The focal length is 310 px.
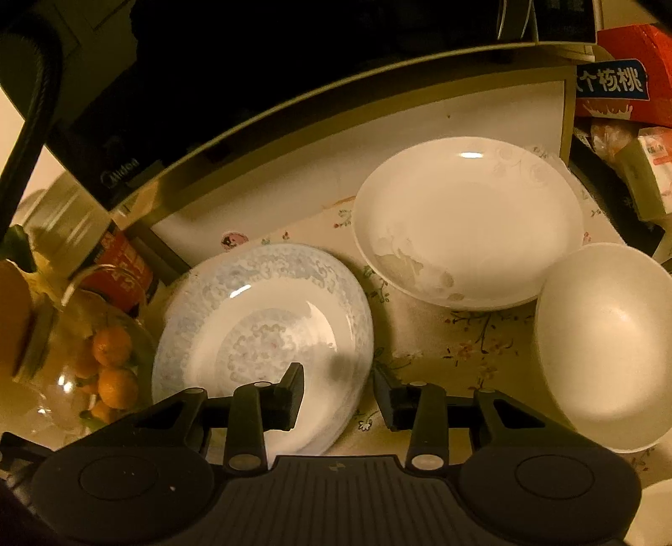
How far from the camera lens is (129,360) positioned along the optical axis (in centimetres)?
21.9

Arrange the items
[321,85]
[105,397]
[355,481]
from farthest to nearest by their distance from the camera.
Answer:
[105,397] > [321,85] > [355,481]

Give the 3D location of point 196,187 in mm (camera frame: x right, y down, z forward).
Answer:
(-136, -104, 263)

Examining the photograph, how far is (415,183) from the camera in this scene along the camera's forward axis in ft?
0.832

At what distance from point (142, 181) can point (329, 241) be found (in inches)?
6.53

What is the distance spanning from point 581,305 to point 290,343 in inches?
7.92

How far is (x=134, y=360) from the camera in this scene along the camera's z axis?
22.3cm

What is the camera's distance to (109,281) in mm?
237

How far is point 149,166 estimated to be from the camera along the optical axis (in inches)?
7.35

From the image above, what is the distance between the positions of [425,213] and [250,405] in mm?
218

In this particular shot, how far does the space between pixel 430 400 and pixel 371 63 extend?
19.4cm

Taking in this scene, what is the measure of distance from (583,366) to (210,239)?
352mm

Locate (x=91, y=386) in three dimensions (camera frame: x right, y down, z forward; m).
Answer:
(-0.224, 0.082, 0.207)

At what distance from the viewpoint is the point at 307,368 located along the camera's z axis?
0.686ft

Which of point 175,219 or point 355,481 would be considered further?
point 175,219

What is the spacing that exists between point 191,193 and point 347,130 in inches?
6.26

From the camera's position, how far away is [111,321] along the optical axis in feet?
0.714

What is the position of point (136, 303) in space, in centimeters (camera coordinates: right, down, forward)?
(-20.1, 0.7, 26.4)

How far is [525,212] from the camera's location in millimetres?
214

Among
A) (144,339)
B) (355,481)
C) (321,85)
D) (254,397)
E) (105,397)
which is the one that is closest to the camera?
(355,481)

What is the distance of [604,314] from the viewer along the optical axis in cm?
14.9

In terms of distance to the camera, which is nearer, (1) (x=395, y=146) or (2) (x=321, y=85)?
(2) (x=321, y=85)
